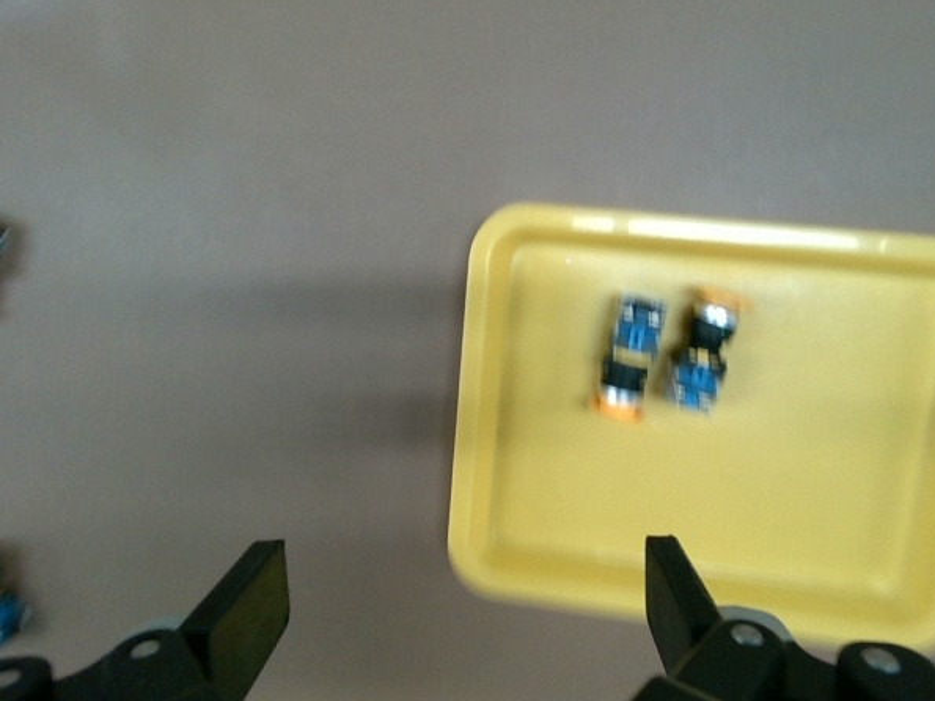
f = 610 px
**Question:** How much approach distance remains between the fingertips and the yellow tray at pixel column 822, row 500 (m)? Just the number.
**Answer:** 0.235

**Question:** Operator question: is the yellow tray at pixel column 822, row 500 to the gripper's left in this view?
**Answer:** no

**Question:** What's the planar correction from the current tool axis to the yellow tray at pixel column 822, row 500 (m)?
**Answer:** right 0.227 and down 0.086

